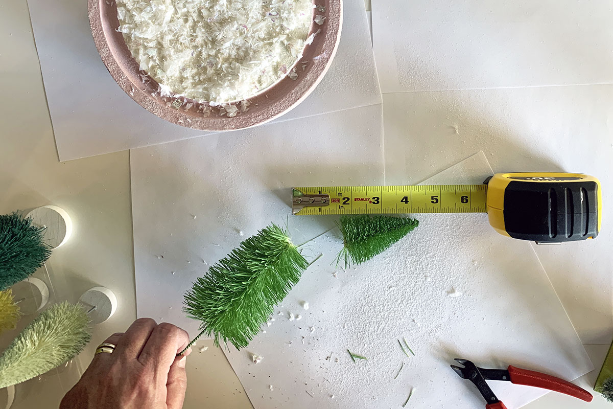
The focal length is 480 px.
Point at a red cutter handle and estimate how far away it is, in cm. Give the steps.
Location: (546, 383)
Edge pixels: (509, 371), (592, 396)
Size in the image = sqrt((592 - 509)**2 + (396 - 371)**2) = 87 px
True size ~ 7.6 cm
Depth = focal length * true size / size in the image = 480 * 7.6 / 87 = 41.9 cm
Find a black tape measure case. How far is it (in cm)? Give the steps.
Location: (545, 205)
Edge pixels: (487, 202), (600, 210)
Size in the image = sqrt((600 - 487)**2 + (210 - 202)**2) = 113 px
True size ~ 8.8 cm
Depth = focal length * true size / size in the image = 480 * 8.8 / 113 = 37.4 cm
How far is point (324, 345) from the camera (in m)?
0.429
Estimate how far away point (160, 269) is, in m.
0.431
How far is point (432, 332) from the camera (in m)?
0.425
